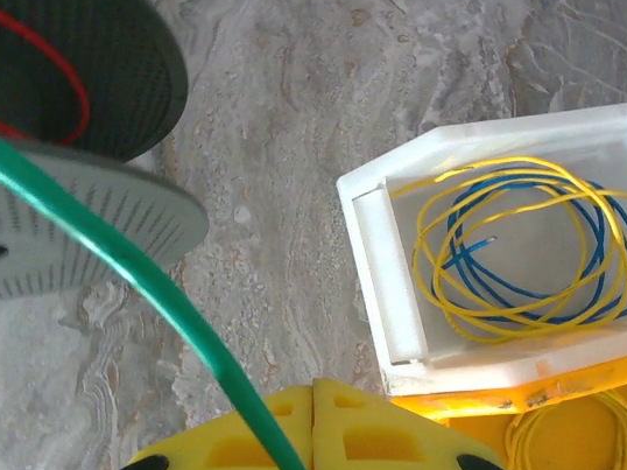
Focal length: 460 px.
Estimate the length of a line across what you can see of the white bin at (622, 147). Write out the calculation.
Real span ≈ 12.3 cm
Edge pixels: (504, 120), (537, 379)
Apparent span = √((537 − 504)² + (379 − 120)²) = 261 px
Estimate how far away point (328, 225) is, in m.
0.282
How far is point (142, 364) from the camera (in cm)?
24.9
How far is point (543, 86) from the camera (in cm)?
32.8
